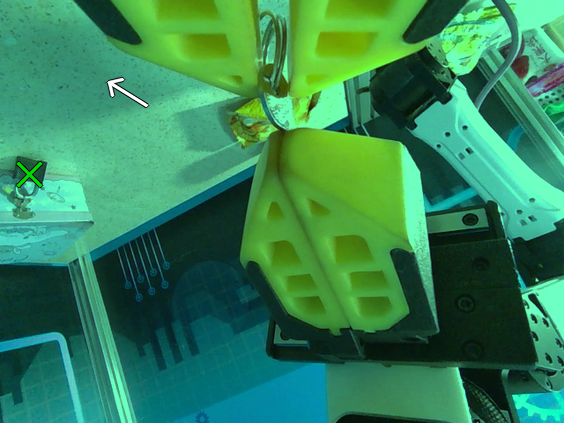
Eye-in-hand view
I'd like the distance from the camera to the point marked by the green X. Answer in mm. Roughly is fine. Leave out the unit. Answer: 419
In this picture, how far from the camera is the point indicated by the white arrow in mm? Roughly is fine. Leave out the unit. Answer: 370
